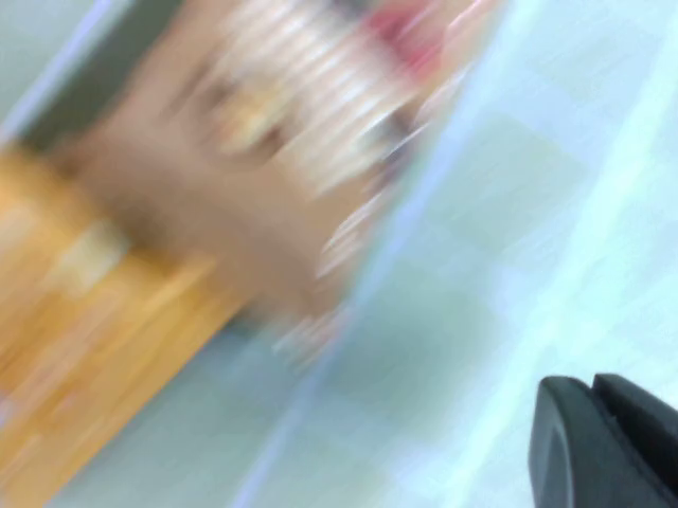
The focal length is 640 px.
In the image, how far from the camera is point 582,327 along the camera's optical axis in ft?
0.538

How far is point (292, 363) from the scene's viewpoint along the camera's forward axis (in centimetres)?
14.9

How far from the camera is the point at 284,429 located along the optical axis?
147mm

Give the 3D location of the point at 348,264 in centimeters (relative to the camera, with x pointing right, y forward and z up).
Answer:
(0.3, 15.3, -0.1)

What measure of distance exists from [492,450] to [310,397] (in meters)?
0.046

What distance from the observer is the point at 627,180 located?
17.3 cm

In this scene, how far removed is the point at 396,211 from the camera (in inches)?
6.26

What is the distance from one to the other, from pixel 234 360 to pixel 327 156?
5.1 centimetres

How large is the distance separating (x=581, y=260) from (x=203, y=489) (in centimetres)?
10.8

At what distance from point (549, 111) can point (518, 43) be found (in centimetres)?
2.0

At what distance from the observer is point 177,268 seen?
5.20 inches

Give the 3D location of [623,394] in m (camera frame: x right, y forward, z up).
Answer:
(0.045, 0.102, -0.021)

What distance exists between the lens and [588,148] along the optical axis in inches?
6.76

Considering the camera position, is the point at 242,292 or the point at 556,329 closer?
the point at 242,292

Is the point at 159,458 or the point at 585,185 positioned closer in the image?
the point at 159,458

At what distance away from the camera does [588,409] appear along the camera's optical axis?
9.7cm

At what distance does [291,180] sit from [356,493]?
0.073m

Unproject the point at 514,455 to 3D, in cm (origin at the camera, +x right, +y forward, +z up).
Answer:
(4.3, 15.6, -4.7)

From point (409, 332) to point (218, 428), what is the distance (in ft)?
0.163

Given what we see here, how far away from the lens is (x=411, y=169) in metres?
0.161
